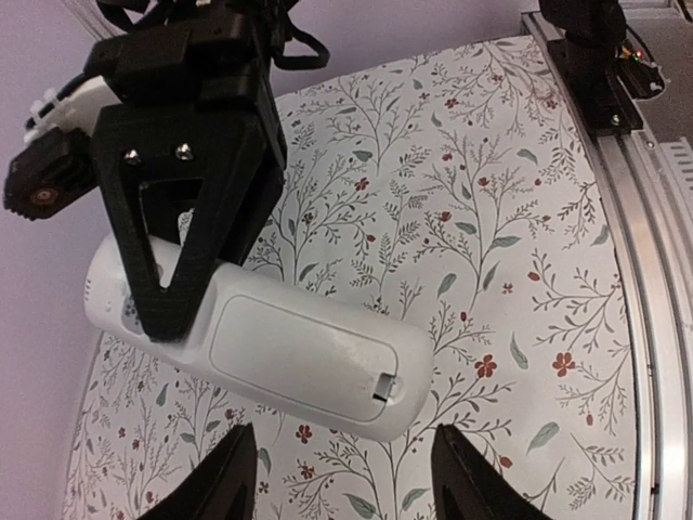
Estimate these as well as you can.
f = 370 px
[INFO] pixel <177, 276> distance to camera: 11 centimeters
[INFO] pixel <344, 423> depth (from camera): 11 centimeters
[INFO] distant one of pixel <323, 443>, pixel <549, 353>: pixel <323, 443>
[INFO] more distant of pixel <352, 330> / pixel <623, 343>: pixel <623, 343>
[INFO] 3D dist pixel <623, 343> to pixel <177, 276>: 30 centimeters
[INFO] depth to pixel <577, 293>: 26 centimeters
